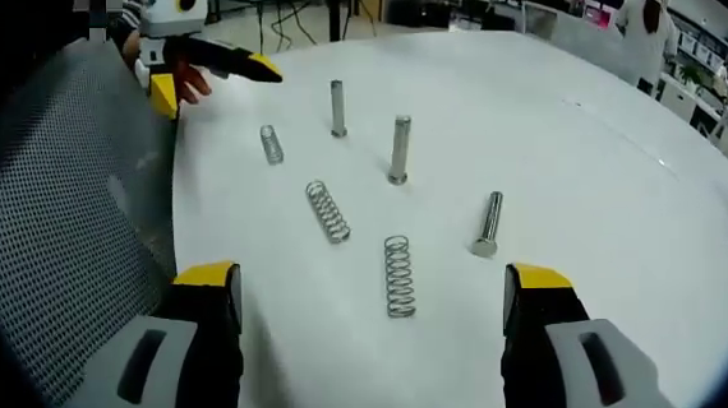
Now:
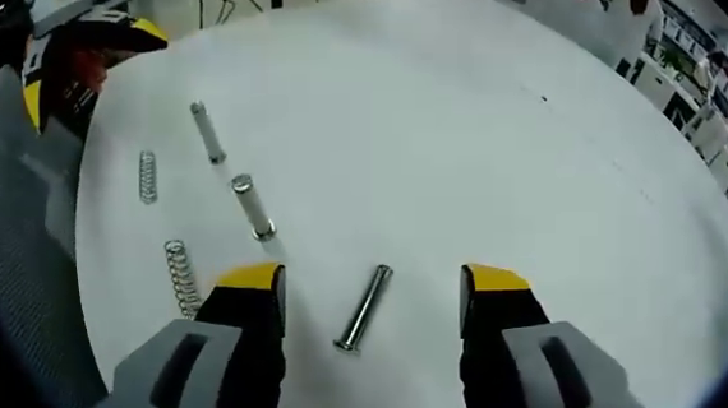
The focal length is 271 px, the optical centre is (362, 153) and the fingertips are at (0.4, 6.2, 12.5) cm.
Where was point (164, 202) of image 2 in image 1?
[288, 164]
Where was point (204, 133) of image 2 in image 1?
[336, 108]
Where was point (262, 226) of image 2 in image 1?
[400, 170]
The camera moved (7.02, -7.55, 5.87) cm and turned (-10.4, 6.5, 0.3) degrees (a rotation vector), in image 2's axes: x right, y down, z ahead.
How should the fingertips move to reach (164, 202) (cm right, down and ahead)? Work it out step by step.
In image 1: (288, 164)
Lens distortion: too large to triangulate
Estimated depth ≈ 17.9 cm
Right of the camera ≈ -16.5 cm
Down from the camera ≈ 4.1 cm
Offset = (right, down, depth) − fingertips = (-16.5, 4.1, 17.9) − (0.4, 6.2, 12.5) = (-16.9, -2.1, 5.4) cm
Between the fingers? no
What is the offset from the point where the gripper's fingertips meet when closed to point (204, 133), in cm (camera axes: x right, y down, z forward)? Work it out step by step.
In image 1: (336, 108)
Lens distortion: too large to triangulate
Estimated depth ≈ 18.8 cm
Right of the camera ≈ -12.4 cm
Down from the camera ≈ -1.6 cm
Offset = (right, down, depth) − fingertips = (-12.4, -1.6, 18.8) − (0.4, 6.2, 12.5) = (-12.8, -7.8, 6.3) cm
Between the fingers? no
